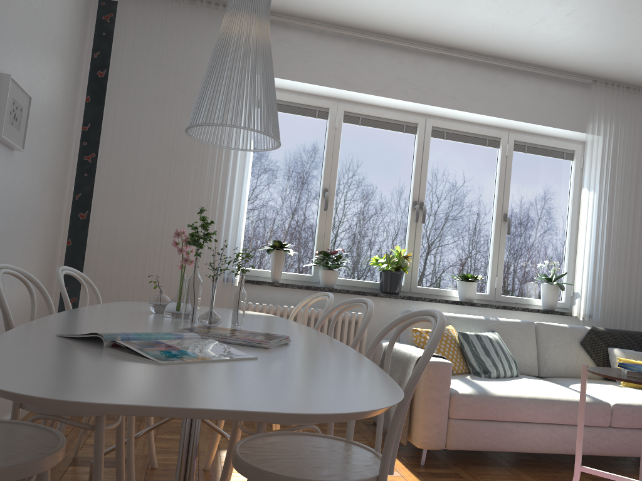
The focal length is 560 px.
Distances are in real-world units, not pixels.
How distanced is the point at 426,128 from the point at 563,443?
2587mm

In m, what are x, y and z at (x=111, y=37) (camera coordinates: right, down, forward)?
(-1.47, -1.50, 3.90)

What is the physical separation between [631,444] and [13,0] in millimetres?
4039

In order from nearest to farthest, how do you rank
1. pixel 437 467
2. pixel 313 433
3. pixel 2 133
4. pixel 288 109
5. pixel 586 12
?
1. pixel 313 433
2. pixel 2 133
3. pixel 437 467
4. pixel 586 12
5. pixel 288 109

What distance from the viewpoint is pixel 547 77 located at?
4.62 meters

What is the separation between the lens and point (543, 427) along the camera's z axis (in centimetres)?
323

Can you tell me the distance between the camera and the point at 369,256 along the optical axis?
4499mm

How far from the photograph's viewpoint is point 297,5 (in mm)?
3946

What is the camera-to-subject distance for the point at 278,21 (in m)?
4.15

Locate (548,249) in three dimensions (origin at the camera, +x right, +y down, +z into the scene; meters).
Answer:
(1.98, -0.01, 4.85)

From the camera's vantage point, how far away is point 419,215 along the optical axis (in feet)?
15.0

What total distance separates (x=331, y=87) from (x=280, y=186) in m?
0.85

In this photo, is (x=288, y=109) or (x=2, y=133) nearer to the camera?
(x=2, y=133)

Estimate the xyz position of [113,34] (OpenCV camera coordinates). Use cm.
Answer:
(-146, -152, 391)

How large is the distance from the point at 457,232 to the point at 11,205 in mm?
3307

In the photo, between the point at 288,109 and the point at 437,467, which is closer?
the point at 437,467

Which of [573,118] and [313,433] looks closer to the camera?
[313,433]

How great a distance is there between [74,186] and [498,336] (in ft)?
10.2

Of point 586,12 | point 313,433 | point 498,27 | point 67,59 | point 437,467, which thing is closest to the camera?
point 313,433

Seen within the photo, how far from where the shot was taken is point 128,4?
383 cm

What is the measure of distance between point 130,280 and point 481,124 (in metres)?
3.09

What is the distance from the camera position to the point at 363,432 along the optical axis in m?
3.72

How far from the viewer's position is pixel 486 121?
4.64 metres
